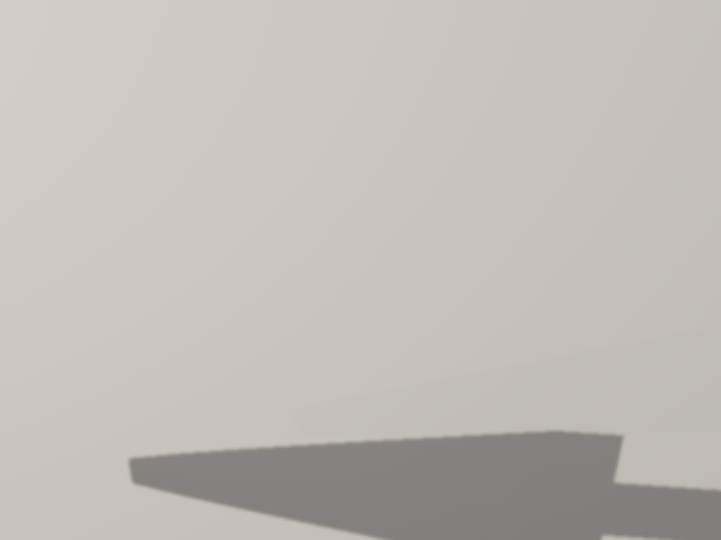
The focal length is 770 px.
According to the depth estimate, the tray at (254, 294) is 0.13 meters from the camera.
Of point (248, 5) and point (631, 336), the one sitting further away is point (631, 336).
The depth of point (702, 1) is 0.12 meters.
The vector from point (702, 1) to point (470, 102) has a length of 0.03 meters.
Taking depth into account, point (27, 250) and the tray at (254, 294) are 0.04 meters apart.
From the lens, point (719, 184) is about 0.13 meters away.
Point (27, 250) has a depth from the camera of 0.12 meters.
